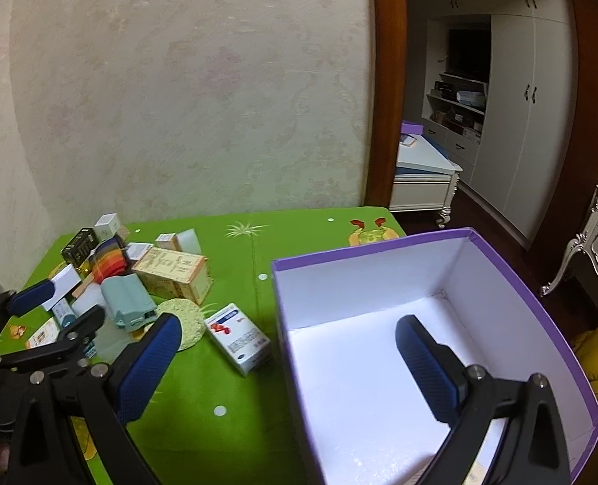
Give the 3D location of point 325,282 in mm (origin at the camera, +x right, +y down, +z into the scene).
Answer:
(26, 39, 252)

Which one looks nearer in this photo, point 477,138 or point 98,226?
point 98,226

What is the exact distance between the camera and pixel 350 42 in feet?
1.111

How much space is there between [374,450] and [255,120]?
1.602 feet

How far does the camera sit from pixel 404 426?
0.196 m

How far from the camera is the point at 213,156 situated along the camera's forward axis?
437 millimetres

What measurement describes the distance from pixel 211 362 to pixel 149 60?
0.466 metres

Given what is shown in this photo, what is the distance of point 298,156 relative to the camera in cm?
46.4

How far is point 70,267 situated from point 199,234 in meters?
0.246

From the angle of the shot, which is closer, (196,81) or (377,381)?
(377,381)

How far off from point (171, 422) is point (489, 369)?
36.6 centimetres

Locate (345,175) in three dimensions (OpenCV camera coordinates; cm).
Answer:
(9.3, -13.3, 49.9)

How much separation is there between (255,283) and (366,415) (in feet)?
0.740

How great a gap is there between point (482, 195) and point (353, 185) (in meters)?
1.987

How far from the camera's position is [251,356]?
0.751ft

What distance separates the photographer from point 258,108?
1.303 ft

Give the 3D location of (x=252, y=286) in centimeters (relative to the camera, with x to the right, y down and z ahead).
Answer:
(-6.4, 6.0, 35.2)

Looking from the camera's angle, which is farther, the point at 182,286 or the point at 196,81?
the point at 196,81

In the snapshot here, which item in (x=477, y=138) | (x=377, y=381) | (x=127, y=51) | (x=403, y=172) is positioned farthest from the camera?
(x=477, y=138)

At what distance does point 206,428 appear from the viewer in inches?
7.71

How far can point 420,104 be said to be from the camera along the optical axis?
2.428m

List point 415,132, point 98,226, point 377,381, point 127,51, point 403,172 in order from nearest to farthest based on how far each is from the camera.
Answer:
point 377,381
point 127,51
point 98,226
point 415,132
point 403,172

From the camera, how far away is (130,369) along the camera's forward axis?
0.064 metres
